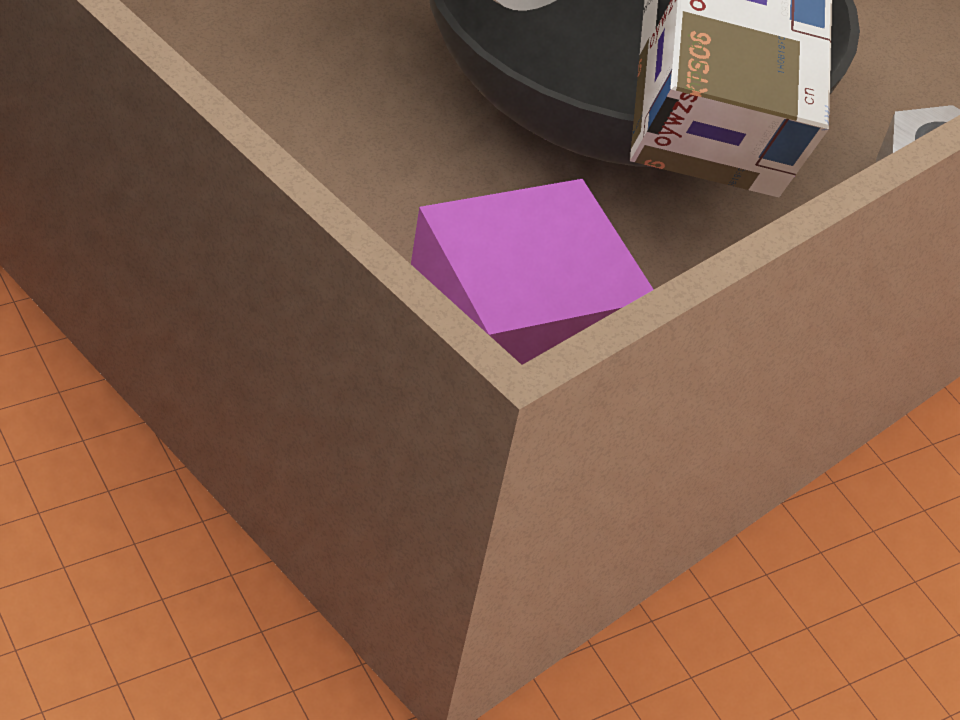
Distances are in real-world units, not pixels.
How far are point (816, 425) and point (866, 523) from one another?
0.040 m

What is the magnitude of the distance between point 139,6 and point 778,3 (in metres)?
0.221

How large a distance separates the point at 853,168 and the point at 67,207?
26.7cm

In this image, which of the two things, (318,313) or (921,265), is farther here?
(921,265)

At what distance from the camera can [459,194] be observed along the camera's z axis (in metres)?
0.535

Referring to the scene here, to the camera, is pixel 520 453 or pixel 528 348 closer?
pixel 520 453

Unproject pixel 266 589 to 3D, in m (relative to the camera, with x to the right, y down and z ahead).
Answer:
(-0.053, 0.057, 0.428)

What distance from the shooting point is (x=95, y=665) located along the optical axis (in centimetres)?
40.7

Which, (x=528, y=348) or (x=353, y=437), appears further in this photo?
(x=528, y=348)

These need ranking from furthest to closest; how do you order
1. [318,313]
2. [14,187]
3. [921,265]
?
[14,187], [921,265], [318,313]

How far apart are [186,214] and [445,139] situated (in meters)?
0.178

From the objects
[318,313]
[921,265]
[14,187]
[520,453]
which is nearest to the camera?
[520,453]

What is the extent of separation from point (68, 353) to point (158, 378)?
0.152ft

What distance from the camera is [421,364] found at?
33.7 cm

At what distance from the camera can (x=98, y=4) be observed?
0.384m

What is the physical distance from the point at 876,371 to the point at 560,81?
173 millimetres

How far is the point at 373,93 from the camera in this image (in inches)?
22.17

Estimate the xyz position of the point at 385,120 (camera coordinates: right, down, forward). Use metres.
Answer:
(-0.031, -0.078, 0.554)

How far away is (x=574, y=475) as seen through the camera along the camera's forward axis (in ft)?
1.168

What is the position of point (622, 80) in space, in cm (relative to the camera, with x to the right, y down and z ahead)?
(4.8, -9.5, 58.0)

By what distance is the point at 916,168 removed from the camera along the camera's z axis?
1.260ft

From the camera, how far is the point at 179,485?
447 millimetres

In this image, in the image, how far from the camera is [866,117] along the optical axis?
59.2 centimetres
